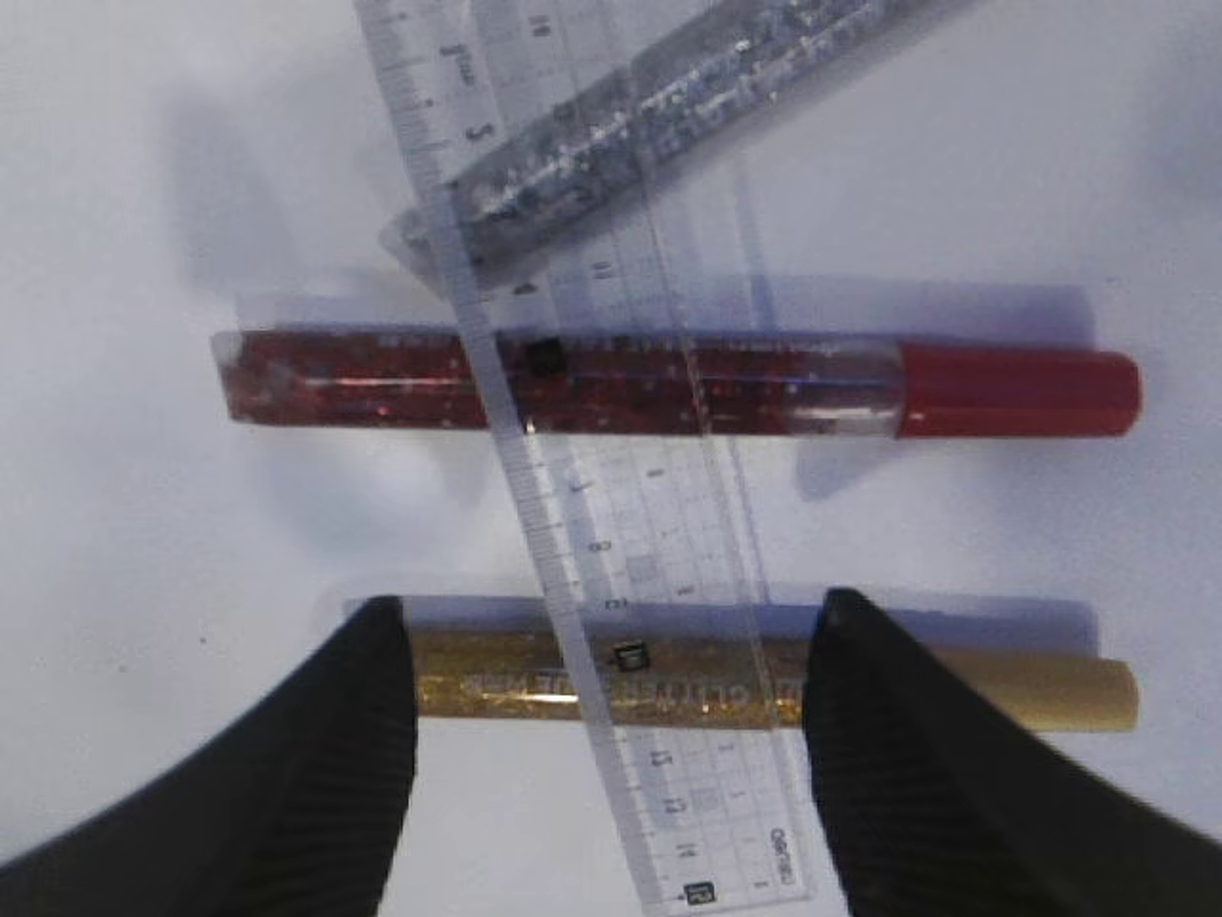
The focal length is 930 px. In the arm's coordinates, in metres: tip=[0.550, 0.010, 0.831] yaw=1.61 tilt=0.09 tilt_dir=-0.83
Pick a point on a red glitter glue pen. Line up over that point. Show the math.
Red glitter glue pen: pixel (669, 383)
Spot straight below the gripper: (613, 508)
Error right in the picture ≈ 0.008 m
Error up in the picture ≈ 0.022 m
Picture right, in the arm's axes = (cos(yaw), sin(yaw)) = (cos(1.61), sin(1.61)) = (-0.039, 0.999)
Picture up, in the arm's axes = (-sin(yaw), cos(yaw)) = (-0.999, -0.039)
Move = error right · picture right + error up · picture up = 0.008 · (-0.039, 0.999) + 0.022 · (-0.999, -0.039) = (-0.022, 0.007) m
Goal = tip + move = (0.550, 0.010) + (-0.022, 0.007) = (0.528, 0.017) m
Distance to move = √((-0.022)² + 0.007²) = 0.023 m
Lined up already (within 0.02 m)? 0.023 ≥ 0.02, so no
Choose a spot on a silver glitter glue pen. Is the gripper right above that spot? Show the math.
Silver glitter glue pen: pixel (669, 106)
Spot straight below the gripper: (613, 508)
Error right in the picture ≈ 0.006 m
Error up in the picture ≈ 0.059 m
Picture right, in the arm's axes = (cos(yaw), sin(yaw)) = (cos(1.61), sin(1.61)) = (-0.039, 0.999)
Picture up, in the arm's axes = (-sin(yaw), cos(yaw)) = (-0.999, -0.039)
Move = error right · picture right + error up · picture up = 0.006 · (-0.039, 0.999) + 0.059 · (-0.999, -0.039) = (-0.059, 0.004) m
Goal = tip + move = (0.550, 0.010) + (-0.059, 0.004) = (0.491, 0.014) m
Distance to move = √((-0.059)² + 0.004²) = 0.059 m
Lined up (within 0.02 m)? 0.059 ≥ 0.02, so no
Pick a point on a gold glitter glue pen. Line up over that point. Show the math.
Gold glitter glue pen: pixel (764, 684)
Spot straight below the gripper: (613, 508)
Error right in the picture ≈ 0.026 m
Error up in the picture ≈ -0.030 m
Picture right, in the arm's axes = (cos(yaw), sin(yaw)) = (cos(1.61), sin(1.61)) = (-0.039, 0.999)
Picture up, in the arm's axes = (-sin(yaw), cos(yaw)) = (-0.999, -0.039)
Move = error right · picture right + error up · picture up = 0.026 · (-0.039, 0.999) + (-0.030) · (-0.999, -0.039) = (0.029, 0.027) m
Goal = tip + move = (0.550, 0.010) + (0.029, 0.027) = (0.579, 0.037) m
Distance to move = √(0.029² + 0.027²) = 0.040 m
Lined up already (within 0.02 m)? 0.040 ≥ 0.02, so no
